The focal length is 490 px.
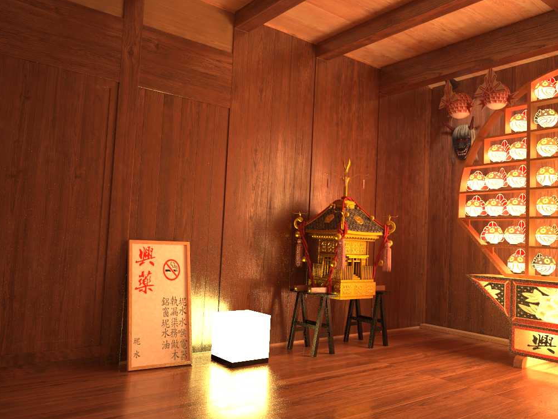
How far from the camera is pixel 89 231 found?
3105mm

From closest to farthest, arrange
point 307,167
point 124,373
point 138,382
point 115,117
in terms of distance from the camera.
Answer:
1. point 138,382
2. point 124,373
3. point 115,117
4. point 307,167

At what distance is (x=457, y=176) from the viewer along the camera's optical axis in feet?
15.8

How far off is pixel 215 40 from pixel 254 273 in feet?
5.77

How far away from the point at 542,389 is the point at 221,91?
291cm

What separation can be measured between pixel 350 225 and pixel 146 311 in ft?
5.12

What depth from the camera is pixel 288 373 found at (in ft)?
10.0

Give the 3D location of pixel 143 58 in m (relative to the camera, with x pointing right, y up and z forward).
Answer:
(-0.89, 1.00, 3.32)

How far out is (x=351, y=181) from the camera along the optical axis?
14.5 feet

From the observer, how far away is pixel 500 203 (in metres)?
3.80

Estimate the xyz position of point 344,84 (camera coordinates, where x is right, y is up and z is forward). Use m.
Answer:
(0.59, 1.13, 4.40)

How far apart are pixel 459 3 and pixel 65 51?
248 centimetres

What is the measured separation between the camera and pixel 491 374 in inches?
124

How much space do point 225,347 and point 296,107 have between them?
6.53ft

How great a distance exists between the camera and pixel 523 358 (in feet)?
11.0

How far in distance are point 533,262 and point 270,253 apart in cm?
200

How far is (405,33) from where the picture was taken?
390 cm

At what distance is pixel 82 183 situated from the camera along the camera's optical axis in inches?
122

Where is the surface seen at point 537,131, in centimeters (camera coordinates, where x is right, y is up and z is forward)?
(196, 59, 358)

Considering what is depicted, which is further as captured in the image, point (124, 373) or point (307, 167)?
point (307, 167)

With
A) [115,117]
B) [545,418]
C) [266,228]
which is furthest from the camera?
[266,228]

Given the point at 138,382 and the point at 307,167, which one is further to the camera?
the point at 307,167

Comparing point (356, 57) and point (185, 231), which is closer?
point (185, 231)
